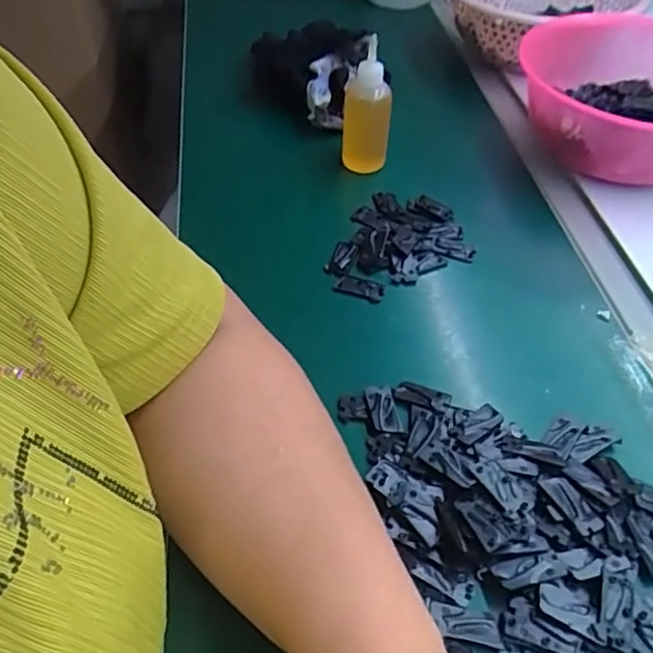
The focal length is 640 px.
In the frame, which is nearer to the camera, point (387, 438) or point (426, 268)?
point (387, 438)

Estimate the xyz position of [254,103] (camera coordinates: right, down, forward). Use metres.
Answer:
(-0.070, -0.217, 0.625)

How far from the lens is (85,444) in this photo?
0.784 feet

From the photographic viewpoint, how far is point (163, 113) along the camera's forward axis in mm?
1121

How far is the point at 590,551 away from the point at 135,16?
47.13 inches

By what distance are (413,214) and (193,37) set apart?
0.374 meters

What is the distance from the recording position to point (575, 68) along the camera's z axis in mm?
623

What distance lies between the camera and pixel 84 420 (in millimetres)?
237

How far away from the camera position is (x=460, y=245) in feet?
1.585

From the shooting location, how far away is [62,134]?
0.258 metres

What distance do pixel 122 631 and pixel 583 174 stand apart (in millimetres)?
457

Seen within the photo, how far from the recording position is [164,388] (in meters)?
0.305

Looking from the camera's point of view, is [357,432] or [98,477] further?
[357,432]

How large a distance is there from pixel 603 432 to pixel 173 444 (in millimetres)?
241

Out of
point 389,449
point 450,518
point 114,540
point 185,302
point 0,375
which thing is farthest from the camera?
point 389,449

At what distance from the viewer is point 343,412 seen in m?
0.383

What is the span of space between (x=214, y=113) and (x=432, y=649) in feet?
1.721

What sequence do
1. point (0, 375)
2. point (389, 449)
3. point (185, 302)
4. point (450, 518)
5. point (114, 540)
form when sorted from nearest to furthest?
point (0, 375) → point (114, 540) → point (185, 302) → point (450, 518) → point (389, 449)

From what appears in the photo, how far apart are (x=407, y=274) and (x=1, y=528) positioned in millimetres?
326

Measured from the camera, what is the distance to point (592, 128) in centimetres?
45.9

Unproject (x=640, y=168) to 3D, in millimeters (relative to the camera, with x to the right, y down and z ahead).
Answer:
(234, -118, 480)

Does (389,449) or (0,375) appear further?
(389,449)

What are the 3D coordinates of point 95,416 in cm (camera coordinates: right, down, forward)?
(-8.6, 3.3, 24.0)
